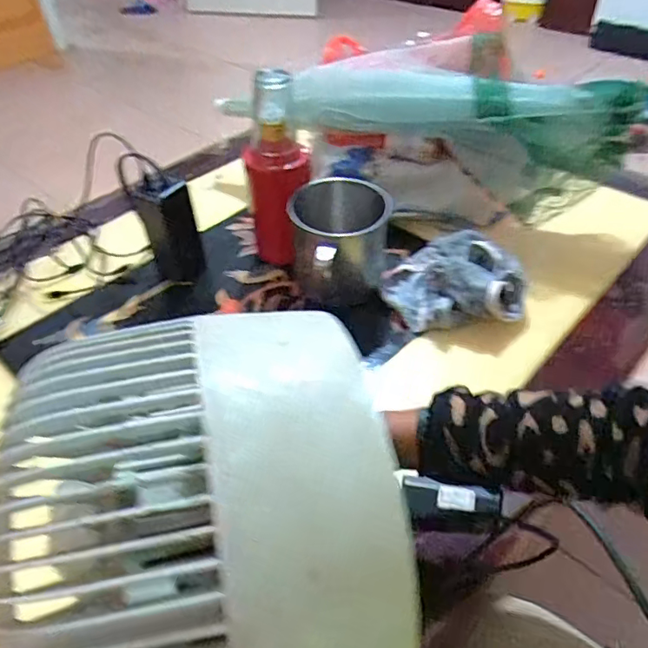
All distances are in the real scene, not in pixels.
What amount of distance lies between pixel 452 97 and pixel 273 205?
0.28m

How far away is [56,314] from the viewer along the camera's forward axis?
0.71 metres

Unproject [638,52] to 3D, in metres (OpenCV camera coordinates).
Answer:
(1.374, -1.188, 2.345)

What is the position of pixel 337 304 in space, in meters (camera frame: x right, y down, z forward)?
(0.017, -0.025, 0.689)

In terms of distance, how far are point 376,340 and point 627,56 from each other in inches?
91.21

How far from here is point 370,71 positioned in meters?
0.74

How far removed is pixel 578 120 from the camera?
2.163 ft

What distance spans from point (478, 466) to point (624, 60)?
2.51m

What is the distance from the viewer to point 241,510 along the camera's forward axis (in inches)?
7.26

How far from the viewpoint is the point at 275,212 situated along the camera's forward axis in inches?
27.66

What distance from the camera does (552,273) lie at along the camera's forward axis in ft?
2.34

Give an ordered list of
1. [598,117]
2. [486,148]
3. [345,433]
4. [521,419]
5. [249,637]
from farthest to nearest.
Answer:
[486,148] > [598,117] > [521,419] > [345,433] > [249,637]

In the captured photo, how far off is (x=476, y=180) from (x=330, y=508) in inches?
26.03

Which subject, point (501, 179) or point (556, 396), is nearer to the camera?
point (556, 396)

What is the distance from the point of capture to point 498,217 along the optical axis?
31.62 inches

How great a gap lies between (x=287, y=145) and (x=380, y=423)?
0.51m

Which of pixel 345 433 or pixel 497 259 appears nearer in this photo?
pixel 345 433

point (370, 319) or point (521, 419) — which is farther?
point (370, 319)

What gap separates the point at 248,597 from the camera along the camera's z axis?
17.7 cm

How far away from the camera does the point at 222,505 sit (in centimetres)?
18.5

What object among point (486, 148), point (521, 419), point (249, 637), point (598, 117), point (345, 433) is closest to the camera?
point (249, 637)

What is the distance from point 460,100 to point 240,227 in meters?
0.36

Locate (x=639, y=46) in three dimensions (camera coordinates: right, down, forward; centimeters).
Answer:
(137.3, -120.7, 233.0)
